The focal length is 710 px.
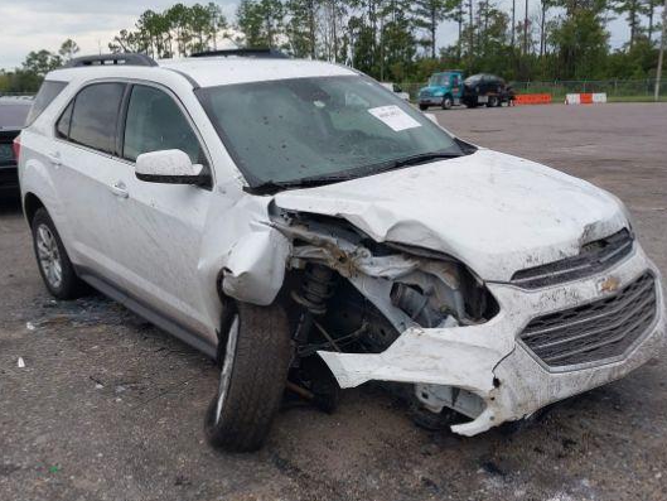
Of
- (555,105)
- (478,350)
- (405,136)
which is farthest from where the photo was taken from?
(555,105)

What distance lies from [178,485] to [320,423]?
2.59 feet

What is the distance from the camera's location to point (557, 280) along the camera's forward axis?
2.93m

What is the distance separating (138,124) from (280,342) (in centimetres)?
200

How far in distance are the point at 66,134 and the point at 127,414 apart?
2.41 meters

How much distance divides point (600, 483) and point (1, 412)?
3.07 meters

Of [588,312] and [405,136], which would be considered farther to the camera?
[405,136]

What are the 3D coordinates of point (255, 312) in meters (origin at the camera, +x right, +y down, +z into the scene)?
(-0.35, 0.28, 3.21)

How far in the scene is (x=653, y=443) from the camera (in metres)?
3.24

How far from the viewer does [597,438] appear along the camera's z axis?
10.8 feet

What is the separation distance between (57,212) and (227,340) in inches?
96.7

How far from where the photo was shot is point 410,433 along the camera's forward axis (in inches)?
135

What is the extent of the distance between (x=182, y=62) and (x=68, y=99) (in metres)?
1.13

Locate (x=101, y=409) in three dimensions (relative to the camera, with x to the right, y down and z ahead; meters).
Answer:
(-1.26, 0.86, 3.88)

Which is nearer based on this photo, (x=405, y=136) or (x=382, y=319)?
(x=382, y=319)

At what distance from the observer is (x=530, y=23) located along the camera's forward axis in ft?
250

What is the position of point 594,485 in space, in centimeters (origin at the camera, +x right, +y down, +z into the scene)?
(109, 98, 297)

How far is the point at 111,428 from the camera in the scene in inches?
144

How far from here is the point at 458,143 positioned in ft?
15.2

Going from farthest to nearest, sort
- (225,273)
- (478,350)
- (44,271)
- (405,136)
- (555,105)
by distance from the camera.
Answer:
(555,105) > (44,271) > (405,136) > (225,273) > (478,350)

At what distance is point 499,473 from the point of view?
10.1 feet

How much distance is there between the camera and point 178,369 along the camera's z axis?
4.34 metres

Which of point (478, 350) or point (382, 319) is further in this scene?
point (382, 319)
